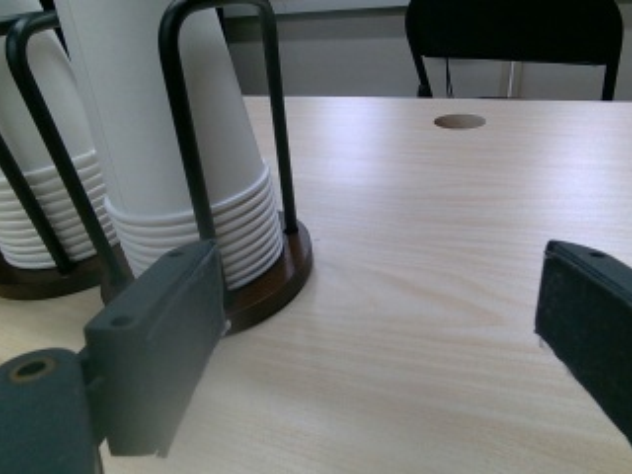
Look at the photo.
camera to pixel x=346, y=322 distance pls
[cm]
19.1 centimetres
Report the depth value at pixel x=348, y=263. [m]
0.229 metres
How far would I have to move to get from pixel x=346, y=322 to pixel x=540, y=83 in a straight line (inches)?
58.4 inches
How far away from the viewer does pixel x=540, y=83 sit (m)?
1.365 metres
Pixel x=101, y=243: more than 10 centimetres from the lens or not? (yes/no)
Yes
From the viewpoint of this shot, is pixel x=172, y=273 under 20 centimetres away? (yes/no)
Yes
